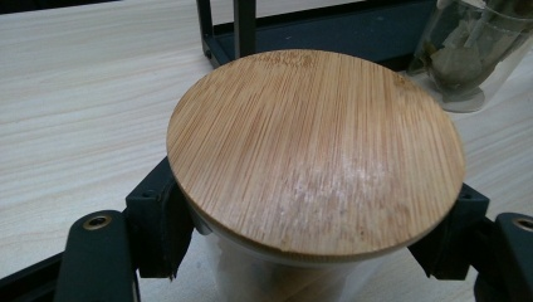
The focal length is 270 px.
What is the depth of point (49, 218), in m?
0.143
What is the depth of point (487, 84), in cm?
19.1
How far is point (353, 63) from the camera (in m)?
0.073
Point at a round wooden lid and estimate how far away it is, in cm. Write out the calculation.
Location: (316, 149)
Edge pixels: (170, 121), (459, 188)
Size in pixels = sqrt((459 - 170)**2 + (188 - 121)**2) = 297 px
Actual size ~ 5.7 cm
Distance = focal length * actual size / size in pixels = 270 * 5.7 / 297 = 5.2 cm
